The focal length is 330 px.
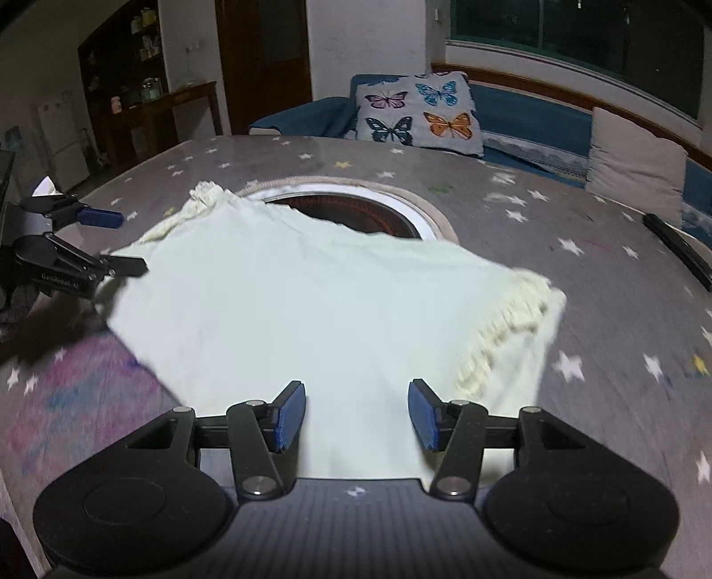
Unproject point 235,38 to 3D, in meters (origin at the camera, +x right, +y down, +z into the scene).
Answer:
(-0.949, -2.115, 1.826)

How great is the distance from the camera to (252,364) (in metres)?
0.20

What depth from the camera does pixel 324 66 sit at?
1756 millimetres

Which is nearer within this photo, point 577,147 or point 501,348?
point 501,348

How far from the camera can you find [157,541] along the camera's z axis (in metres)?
0.04

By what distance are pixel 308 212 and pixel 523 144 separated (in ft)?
5.26

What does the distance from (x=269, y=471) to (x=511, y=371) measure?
0.497ft

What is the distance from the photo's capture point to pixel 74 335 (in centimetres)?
22.0

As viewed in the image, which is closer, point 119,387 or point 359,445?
point 359,445

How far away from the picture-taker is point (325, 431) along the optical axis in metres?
0.16

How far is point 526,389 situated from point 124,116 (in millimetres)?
2902

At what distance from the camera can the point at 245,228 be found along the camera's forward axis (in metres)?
0.31

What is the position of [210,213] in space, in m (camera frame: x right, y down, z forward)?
(-0.165, -0.107, 0.338)

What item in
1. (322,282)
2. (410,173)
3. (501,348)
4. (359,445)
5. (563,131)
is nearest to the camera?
(359,445)

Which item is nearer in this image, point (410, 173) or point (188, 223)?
point (188, 223)

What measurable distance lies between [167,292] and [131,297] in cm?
3.9

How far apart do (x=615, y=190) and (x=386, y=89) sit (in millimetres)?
1252

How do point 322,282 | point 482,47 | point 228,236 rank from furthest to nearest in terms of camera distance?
1. point 482,47
2. point 228,236
3. point 322,282

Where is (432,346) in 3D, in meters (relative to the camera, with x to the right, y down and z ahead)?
(0.044, 0.022, 0.187)

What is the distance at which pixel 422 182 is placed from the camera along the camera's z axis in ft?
1.31

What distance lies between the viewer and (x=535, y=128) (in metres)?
1.36

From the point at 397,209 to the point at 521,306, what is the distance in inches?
7.66

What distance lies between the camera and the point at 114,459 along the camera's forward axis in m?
0.05
